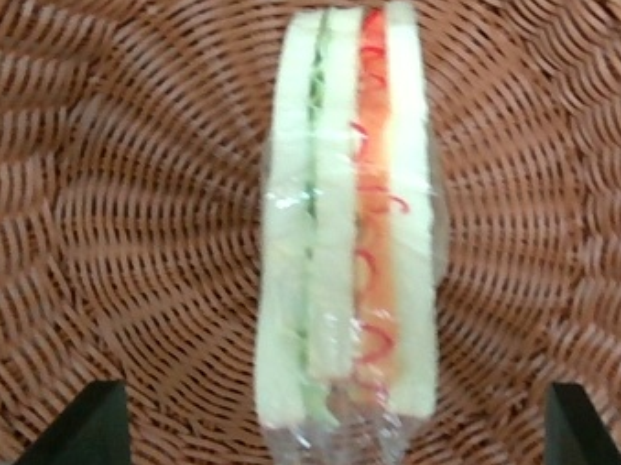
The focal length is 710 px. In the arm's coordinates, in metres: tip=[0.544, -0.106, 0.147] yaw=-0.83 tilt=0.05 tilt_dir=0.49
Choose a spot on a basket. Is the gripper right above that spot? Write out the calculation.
Basket: at (6, 140)
Going straight down, the gripper lands at: (346, 359)
Offset right in the image ~ -0.132 m
Offset up in the image ~ 0.051 m
Image right, in the arm's axes = (cos(yaw), sin(yaw)) = (cos(-0.83), sin(-0.83)) = (0.675, -0.738)
Image up, in the arm's axes = (-sin(yaw), cos(yaw)) = (0.738, 0.675)
Move = offset right * image right + offset up * image up = -0.132 * (0.675, -0.738) + 0.051 * (0.738, 0.675) = (-0.051, 0.132) m
Target = tip + move = (0.544, -0.106) + (-0.051, 0.132) = (0.493, 0.026) m
Length of the move = sqrt((-0.051)**2 + 0.132**2) = 0.142 m
Lined up (within 0.02 m)? 0.142 >= 0.02, so no
